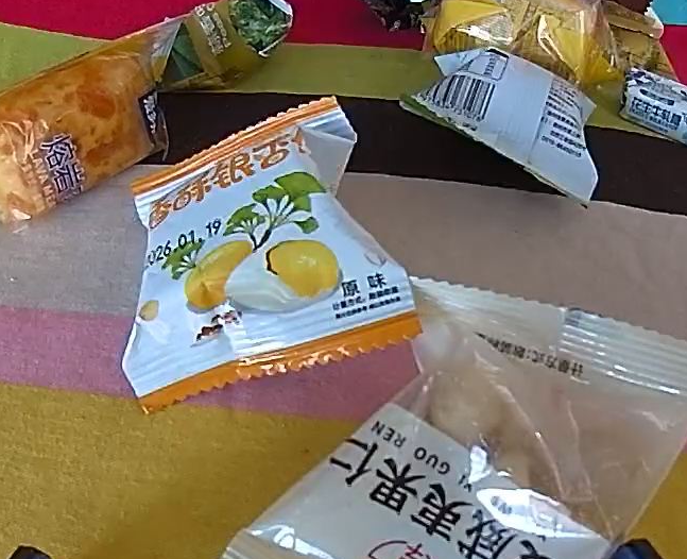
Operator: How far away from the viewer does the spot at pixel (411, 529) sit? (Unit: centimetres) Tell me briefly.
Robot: Its depth is about 10.3 cm.
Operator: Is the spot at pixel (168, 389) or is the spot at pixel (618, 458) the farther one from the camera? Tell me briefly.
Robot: The spot at pixel (168, 389), I'd say.
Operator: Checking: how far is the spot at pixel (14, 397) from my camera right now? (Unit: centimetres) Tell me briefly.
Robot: About 13.5 cm.
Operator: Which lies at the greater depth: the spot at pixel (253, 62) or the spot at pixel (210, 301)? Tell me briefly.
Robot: The spot at pixel (253, 62) is further.
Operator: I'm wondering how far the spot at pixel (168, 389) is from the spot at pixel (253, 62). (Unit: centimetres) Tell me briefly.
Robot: Roughly 13.3 cm in a straight line.
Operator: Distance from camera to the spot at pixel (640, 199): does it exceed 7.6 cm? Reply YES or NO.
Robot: YES
